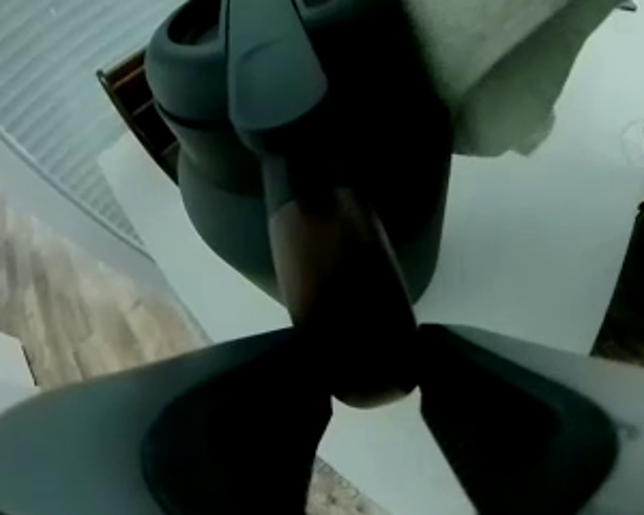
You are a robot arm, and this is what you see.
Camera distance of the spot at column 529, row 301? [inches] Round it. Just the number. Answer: 9
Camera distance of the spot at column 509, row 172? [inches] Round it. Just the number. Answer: 11
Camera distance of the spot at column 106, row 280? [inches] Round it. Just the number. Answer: 56
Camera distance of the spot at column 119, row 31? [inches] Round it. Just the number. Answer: 14
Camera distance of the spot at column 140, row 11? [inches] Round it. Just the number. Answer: 14
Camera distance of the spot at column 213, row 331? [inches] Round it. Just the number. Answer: 11
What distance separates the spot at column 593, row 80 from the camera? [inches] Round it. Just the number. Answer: 11
